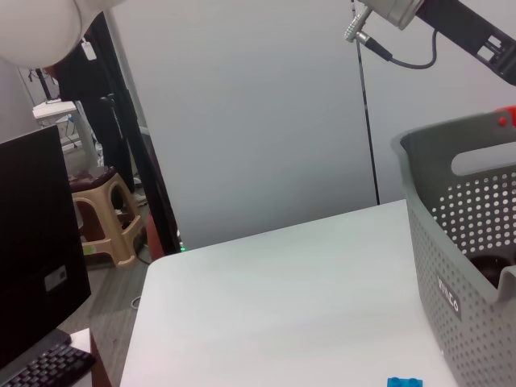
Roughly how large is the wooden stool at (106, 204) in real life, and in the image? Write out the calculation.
True span ≈ 54.9 cm
Edges: (99, 167), (119, 265)
Span in the image = sqrt((119 - 99)^2 + (265 - 167)^2) = 100 px
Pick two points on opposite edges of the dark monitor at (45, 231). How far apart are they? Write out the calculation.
True span ≈ 38.0 cm
Edges: (45, 128), (45, 335)
Span in the image = 335 - 128 = 207 px
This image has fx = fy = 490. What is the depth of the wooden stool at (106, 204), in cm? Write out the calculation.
Depth = focal length * true span / span in the image = 490 * 54.9 / 100 = 269.0 cm
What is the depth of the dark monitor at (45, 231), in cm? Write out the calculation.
Depth = focal length * true span / span in the image = 490 * 38.0 / 207 = 90.0 cm
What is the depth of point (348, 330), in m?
0.548
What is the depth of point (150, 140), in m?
0.907
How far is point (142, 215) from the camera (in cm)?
302.1
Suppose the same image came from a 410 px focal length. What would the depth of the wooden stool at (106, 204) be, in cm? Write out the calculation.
Depth = focal length * true span / span in the image = 410 * 54.9 / 100 = 225.1 cm
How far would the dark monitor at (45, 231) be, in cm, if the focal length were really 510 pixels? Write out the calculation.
Depth = focal length * true span / span in the image = 510 * 38.0 / 207 = 93.6 cm
